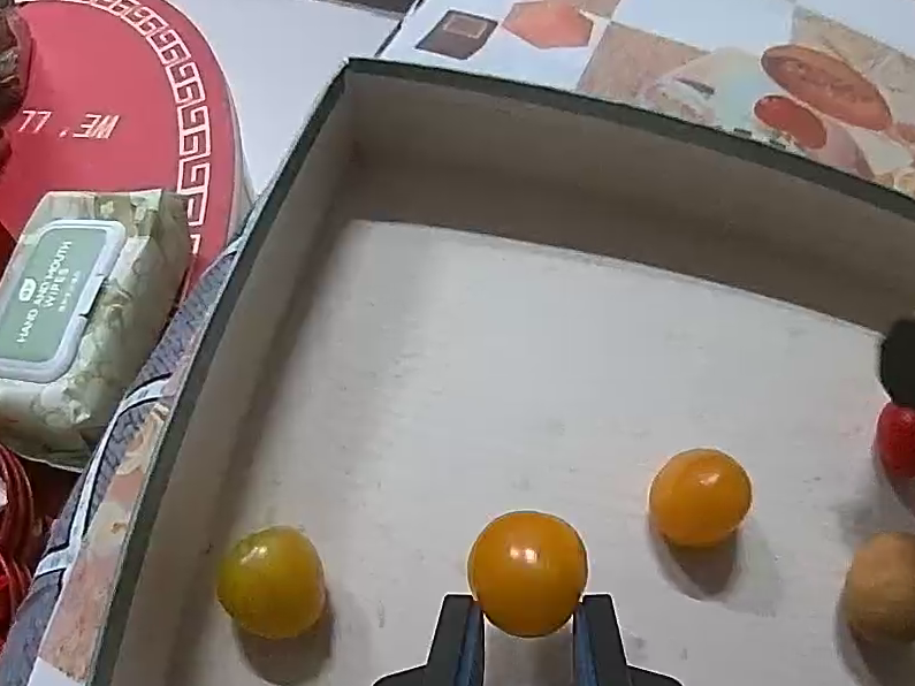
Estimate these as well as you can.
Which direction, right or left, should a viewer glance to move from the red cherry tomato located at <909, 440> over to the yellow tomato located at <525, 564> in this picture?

left

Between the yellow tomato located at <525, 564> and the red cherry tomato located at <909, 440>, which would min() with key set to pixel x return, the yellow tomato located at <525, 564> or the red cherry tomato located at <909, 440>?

the yellow tomato

